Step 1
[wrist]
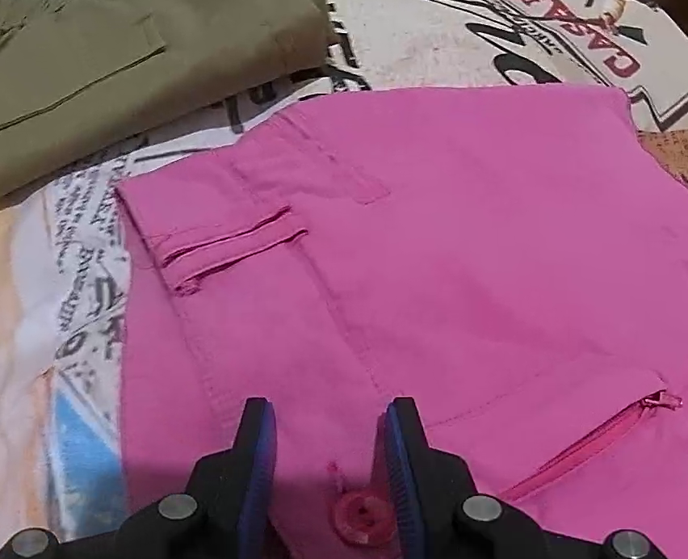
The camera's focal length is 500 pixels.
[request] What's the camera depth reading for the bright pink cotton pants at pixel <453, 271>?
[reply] Looks like 16.0cm.
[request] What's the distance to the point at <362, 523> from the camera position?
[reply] Estimated at 10.6cm.
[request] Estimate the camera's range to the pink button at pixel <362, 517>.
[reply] The pink button at pixel <362, 517> sits about 10.7cm away.
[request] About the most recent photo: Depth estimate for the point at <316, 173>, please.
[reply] Its depth is about 18.0cm.
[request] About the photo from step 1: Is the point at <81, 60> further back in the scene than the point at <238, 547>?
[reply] Yes
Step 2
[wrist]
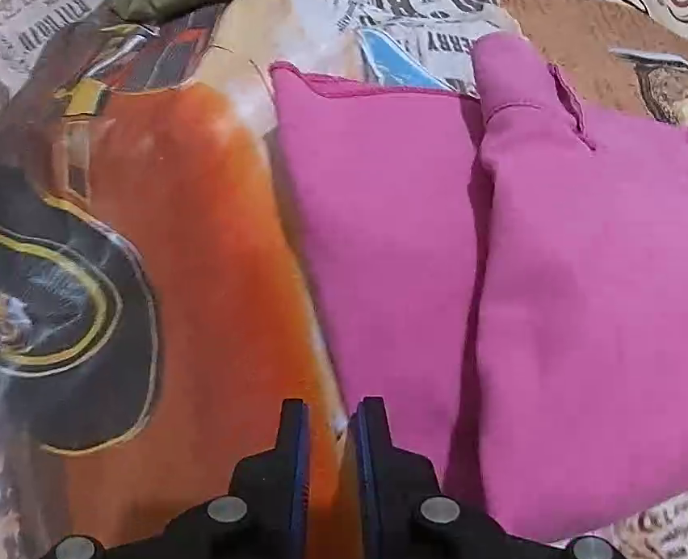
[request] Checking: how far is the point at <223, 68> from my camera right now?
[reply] 25.2cm from the camera.
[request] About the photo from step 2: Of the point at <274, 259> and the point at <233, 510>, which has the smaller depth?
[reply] The point at <233, 510> is closer.
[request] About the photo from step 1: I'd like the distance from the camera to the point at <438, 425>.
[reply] It's about 13.1cm away.
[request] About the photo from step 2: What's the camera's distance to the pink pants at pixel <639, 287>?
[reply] That's 12.1cm.
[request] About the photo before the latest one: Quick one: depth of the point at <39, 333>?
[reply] 15.8cm or so.
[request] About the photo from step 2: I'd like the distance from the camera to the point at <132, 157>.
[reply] Roughly 21.9cm.
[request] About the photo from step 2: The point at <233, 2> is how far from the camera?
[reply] About 29.3cm from the camera.
